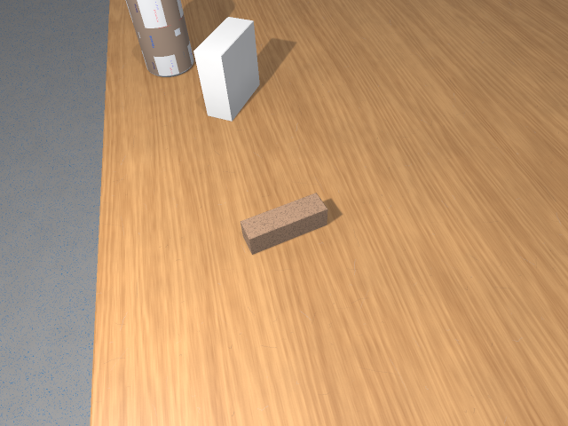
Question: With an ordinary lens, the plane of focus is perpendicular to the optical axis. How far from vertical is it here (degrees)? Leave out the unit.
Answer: 50

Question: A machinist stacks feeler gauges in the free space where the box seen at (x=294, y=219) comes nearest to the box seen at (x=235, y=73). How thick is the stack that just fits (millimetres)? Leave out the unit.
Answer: 170

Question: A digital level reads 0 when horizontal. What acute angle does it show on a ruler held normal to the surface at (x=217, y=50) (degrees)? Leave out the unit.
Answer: 89

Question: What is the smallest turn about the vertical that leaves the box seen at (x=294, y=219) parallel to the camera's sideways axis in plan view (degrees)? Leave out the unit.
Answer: 25

